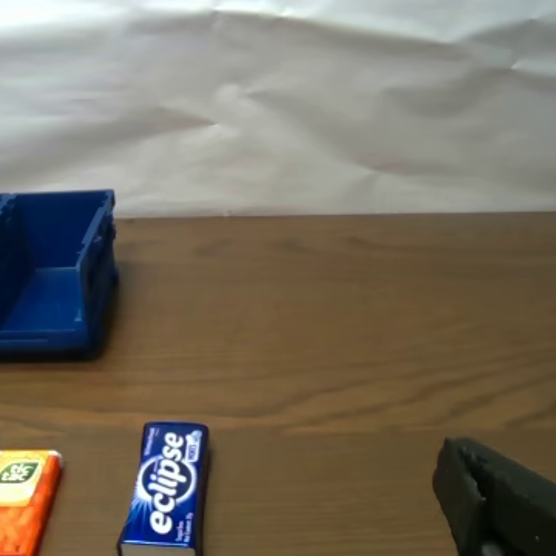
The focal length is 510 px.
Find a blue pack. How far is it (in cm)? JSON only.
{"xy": [164, 487], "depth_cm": 26.4}
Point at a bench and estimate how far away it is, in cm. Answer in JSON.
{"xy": [411, 340], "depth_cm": 40.2}
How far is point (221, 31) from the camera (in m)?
0.503
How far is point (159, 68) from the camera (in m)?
0.522
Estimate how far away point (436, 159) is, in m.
0.571
